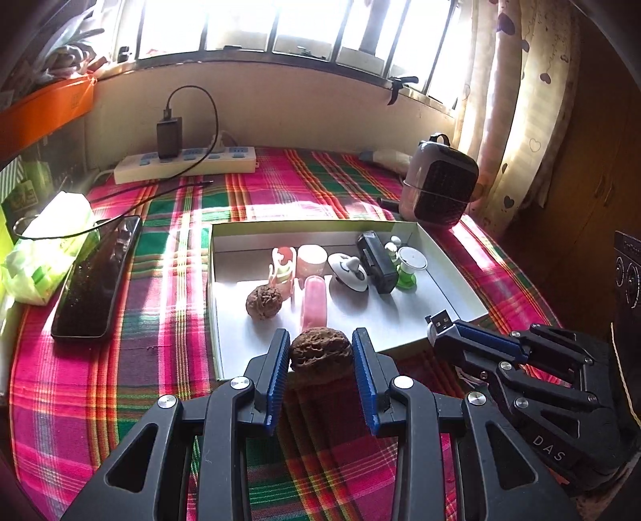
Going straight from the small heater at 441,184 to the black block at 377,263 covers 183 millimeters.
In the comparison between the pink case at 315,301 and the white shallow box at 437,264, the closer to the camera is the pink case.
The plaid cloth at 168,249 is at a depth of 221 millimeters.
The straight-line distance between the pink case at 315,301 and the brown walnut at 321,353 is 77 millimeters.
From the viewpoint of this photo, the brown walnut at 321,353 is 110 millimeters away.
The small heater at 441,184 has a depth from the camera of 310 millimeters.
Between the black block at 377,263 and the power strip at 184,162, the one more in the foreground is the black block.
